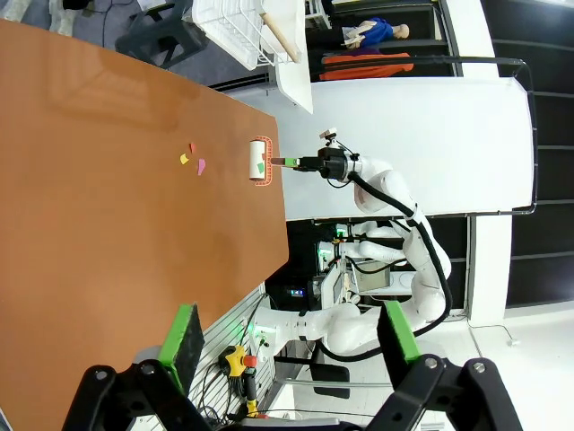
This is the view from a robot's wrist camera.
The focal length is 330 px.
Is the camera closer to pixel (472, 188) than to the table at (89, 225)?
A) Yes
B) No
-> B)
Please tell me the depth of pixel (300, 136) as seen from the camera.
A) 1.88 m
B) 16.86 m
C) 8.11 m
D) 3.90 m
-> A)
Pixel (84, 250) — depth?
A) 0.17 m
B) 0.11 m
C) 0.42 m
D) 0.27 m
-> C)
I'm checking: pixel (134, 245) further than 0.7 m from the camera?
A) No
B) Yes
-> A)
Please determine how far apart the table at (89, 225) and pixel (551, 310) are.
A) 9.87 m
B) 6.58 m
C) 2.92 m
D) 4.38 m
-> D)
